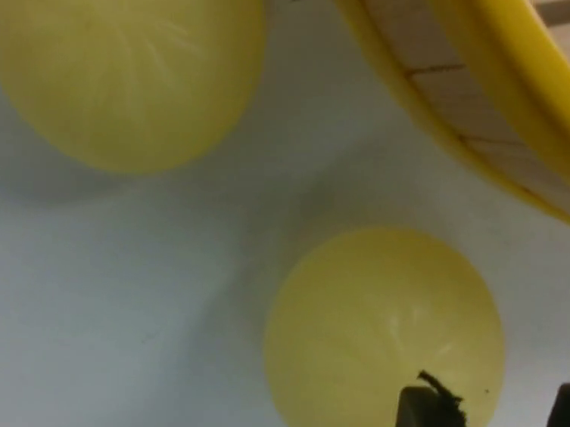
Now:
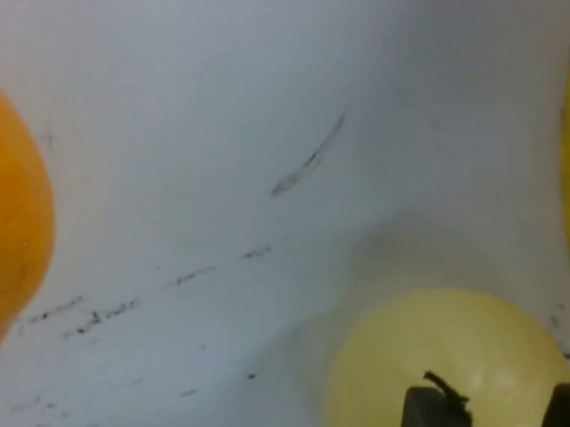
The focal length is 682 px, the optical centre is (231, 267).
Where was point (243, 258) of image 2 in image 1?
out of view
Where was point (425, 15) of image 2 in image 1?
out of view
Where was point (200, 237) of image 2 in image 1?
out of view
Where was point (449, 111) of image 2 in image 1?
out of view
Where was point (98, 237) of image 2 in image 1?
out of view
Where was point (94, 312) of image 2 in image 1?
out of view
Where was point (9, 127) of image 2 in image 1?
out of view
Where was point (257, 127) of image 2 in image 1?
out of view
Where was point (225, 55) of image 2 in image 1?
out of view
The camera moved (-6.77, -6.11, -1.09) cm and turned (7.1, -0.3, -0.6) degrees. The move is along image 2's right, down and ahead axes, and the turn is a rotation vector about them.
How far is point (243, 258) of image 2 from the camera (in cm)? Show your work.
Same point in image 1: out of view, so can't triangulate
Estimated depth: about 16.3 cm
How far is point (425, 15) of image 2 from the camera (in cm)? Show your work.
Same point in image 1: out of view, so can't triangulate
Estimated depth: about 16.0 cm
